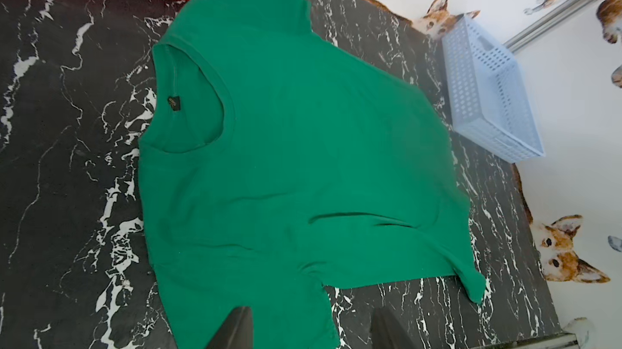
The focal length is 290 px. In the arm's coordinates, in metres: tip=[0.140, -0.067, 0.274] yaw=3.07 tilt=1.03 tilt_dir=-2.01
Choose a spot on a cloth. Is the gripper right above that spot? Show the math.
Cloth: pixel (299, 191)
Where the gripper would land: (185, 314)
Offset right in the picture: about 0.127 m
Offset up in the picture: about 0.150 m
Picture right, in the arm's axes = (cos(yaw), sin(yaw)) = (cos(3.07), sin(3.07)) = (-0.997, 0.072)
Picture up, in the arm's axes = (-sin(yaw), cos(yaw)) = (-0.072, -0.997)
Move = offset right * picture right + offset up * picture up = 0.127 * (-0.997, 0.072) + 0.150 * (-0.072, -0.997) = (-0.137, -0.140) m
Target = tip + move = (0.140, -0.067) + (-0.137, -0.140) = (0.003, -0.207) m
Length of the move = sqrt((-0.137)^2 + (-0.140)^2) = 0.196 m
Lined up (within 0.02 m)? 0.196 >= 0.02, so no
